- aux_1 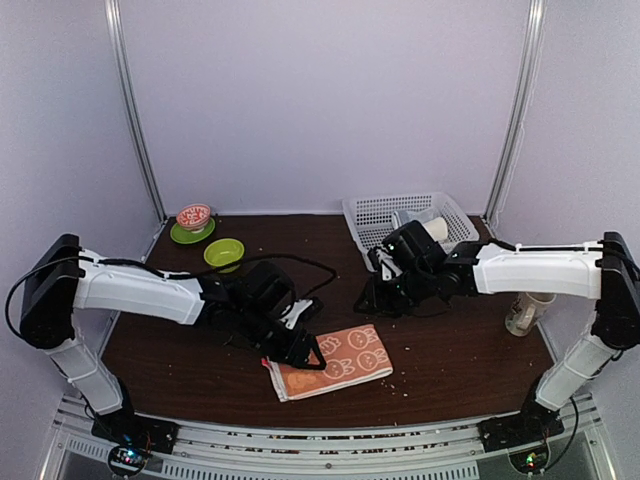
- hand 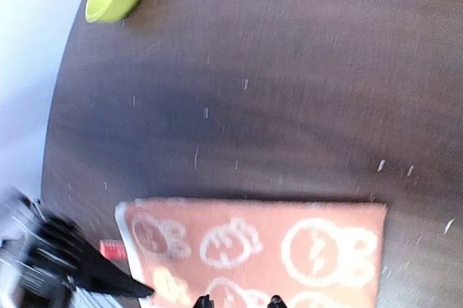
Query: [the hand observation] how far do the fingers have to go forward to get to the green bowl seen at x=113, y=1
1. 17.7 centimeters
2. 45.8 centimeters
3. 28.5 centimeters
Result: 3
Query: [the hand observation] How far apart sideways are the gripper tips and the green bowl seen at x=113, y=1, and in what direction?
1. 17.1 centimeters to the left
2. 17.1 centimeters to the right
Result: 1
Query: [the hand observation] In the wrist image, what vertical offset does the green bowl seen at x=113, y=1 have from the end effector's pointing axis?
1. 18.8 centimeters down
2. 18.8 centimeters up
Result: 2
